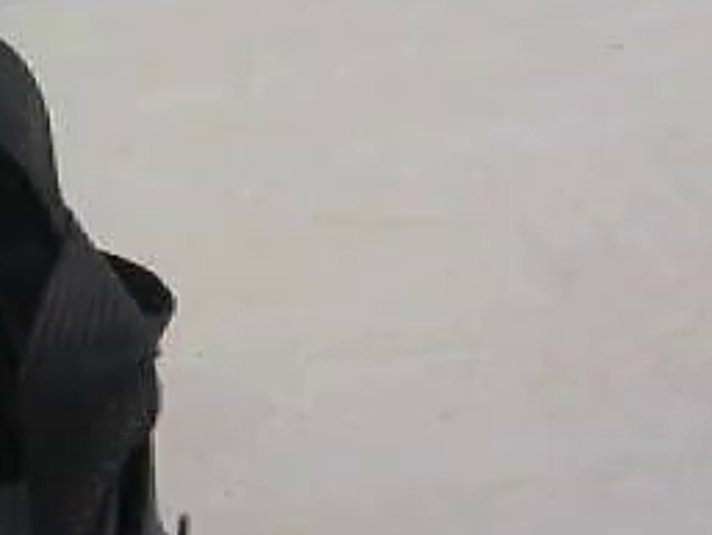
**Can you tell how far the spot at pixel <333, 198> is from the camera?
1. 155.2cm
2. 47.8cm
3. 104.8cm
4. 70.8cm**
2

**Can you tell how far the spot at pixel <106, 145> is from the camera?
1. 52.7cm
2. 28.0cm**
1

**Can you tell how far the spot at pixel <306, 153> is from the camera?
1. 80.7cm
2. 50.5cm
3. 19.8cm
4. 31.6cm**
2

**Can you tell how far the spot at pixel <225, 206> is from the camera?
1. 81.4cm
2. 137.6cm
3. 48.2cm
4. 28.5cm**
3

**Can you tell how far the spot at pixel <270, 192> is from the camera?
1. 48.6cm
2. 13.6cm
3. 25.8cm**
1

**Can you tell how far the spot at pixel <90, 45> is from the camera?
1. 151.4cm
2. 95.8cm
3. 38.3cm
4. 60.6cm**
4

